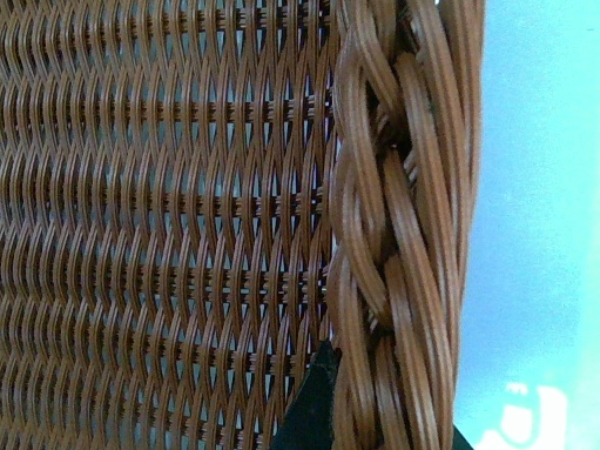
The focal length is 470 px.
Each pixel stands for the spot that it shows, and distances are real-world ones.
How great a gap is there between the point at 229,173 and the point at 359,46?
68mm

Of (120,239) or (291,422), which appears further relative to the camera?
(120,239)

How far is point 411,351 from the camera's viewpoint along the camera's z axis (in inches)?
2.48

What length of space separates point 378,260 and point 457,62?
30 millimetres

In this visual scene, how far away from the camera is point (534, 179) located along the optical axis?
0.395ft

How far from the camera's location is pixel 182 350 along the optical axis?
13.2 cm

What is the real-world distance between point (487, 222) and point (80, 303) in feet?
0.41

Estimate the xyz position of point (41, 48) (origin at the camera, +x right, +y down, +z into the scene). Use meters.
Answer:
(-0.081, -0.055, 0.152)

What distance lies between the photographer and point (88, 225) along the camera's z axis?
0.15 metres

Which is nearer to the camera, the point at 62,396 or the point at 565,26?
the point at 565,26

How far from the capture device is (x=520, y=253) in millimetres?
120

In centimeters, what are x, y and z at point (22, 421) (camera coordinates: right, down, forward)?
(-8.9, 6.3, 15.0)

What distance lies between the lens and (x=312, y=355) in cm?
11.9

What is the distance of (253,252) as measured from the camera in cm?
12.6

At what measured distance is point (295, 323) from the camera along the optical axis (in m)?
0.12

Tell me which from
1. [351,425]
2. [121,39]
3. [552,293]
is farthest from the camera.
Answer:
[121,39]

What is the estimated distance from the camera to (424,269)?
0.207 ft

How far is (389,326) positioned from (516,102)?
86 mm

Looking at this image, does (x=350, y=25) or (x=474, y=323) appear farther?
(x=474, y=323)

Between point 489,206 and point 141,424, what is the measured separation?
117 mm

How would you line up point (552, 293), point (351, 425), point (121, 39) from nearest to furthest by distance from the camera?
point (351, 425), point (552, 293), point (121, 39)

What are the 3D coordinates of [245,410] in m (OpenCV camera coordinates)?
(-0.014, 0.050, 0.124)
